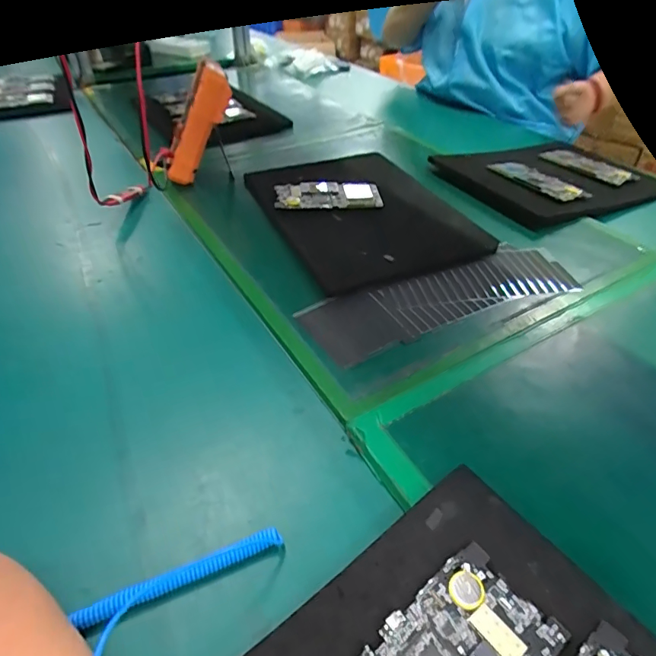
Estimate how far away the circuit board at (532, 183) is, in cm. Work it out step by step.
Edges: (486, 166), (591, 196)
True span ≈ 16.6 cm
Span in pixels = sqrt((591 - 486)^2 + (196 - 166)^2) = 109 px
Focal length ≈ 450 px
Depth = focal length * true span / span in pixels = 450 * 16.6 / 109 = 68.5 cm
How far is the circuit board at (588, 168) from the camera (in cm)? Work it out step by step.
Edges: (546, 151), (631, 181)
True span ≈ 14.9 cm
Span in pixels = sqrt((631 - 546)^2 + (181 - 151)^2) = 90 px
Depth = focal length * true span / span in pixels = 450 * 14.9 / 90 = 74.5 cm
